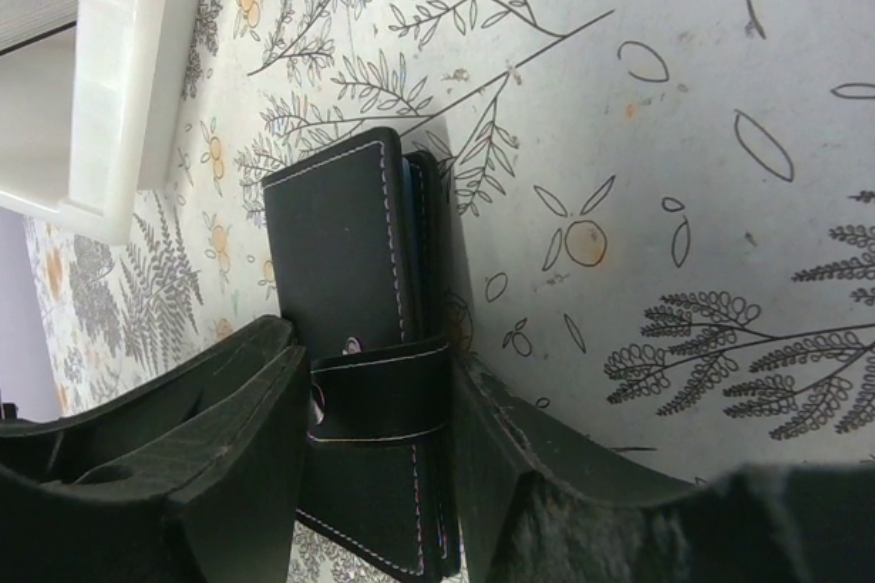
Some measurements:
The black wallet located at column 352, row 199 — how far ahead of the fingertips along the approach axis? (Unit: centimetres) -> approximately 3.5 cm
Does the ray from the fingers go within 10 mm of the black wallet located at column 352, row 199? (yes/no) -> no
